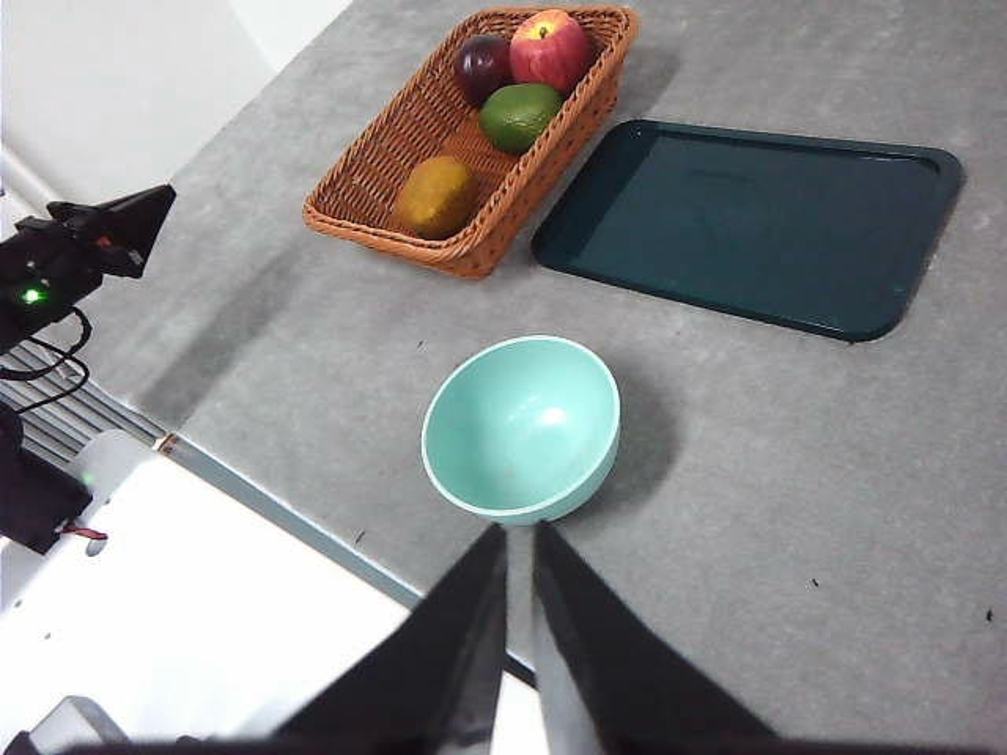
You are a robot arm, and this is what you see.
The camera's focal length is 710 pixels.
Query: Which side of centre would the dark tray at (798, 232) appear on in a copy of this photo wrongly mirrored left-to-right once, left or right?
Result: left
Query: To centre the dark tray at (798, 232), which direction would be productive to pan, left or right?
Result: right
